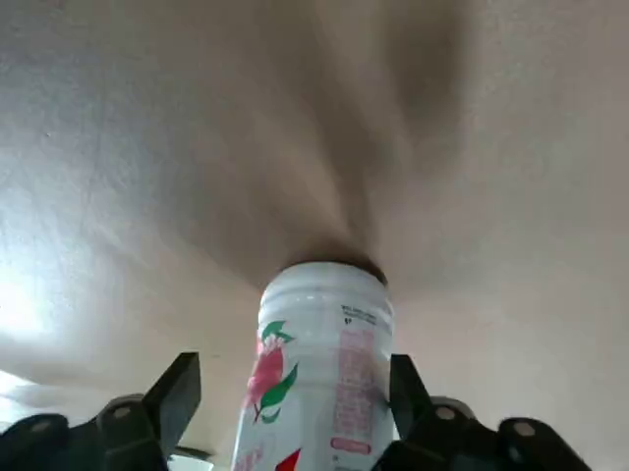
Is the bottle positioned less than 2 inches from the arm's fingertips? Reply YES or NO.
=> YES
